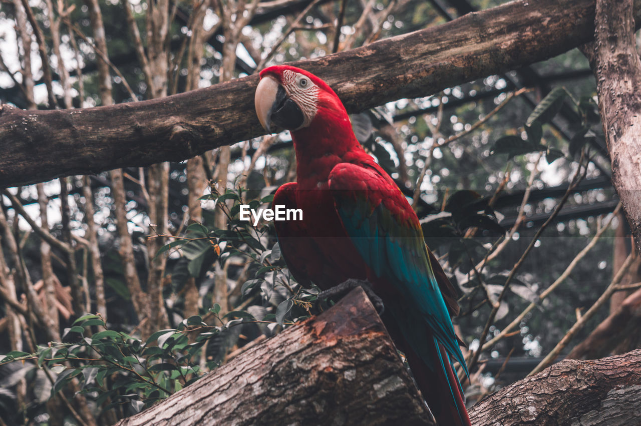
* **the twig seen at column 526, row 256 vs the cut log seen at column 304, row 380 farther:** twig
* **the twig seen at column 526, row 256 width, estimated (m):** 0.009
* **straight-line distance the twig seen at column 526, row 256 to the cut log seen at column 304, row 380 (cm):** 72.1
